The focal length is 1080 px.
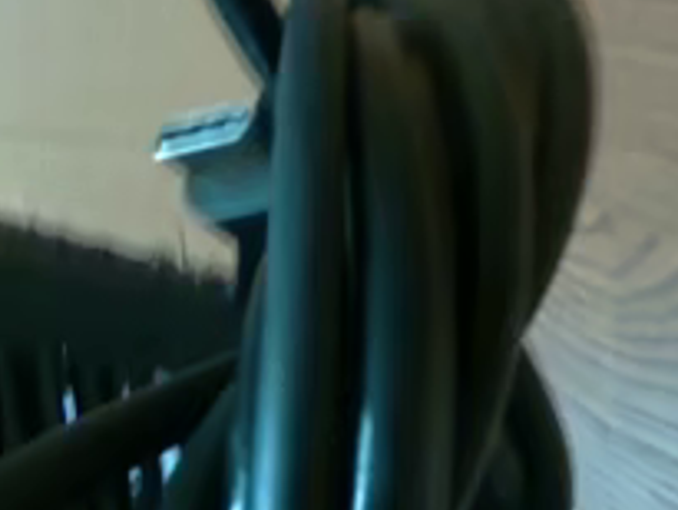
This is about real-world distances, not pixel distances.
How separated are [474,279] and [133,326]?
0.056 metres

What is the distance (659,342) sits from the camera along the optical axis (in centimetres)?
40.3

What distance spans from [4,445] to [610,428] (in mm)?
348

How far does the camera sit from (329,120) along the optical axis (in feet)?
0.230

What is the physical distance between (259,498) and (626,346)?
38.1cm

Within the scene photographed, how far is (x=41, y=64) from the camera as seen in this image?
81.7 centimetres

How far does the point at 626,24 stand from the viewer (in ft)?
1.458

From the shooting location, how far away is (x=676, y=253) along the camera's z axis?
1.309ft

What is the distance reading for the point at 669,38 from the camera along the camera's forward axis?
41.4cm

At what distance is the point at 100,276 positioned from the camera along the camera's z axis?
117 millimetres

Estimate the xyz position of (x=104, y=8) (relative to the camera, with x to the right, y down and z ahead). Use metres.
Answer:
(-0.182, -0.190, 0.823)

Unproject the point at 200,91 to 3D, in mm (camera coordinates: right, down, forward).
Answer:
(-113, -131, 860)

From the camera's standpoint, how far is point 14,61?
0.810 metres

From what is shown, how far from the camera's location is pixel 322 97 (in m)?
0.071

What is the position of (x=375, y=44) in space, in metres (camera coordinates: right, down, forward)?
(0.002, -0.014, 0.074)

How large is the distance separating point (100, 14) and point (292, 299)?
0.800 meters
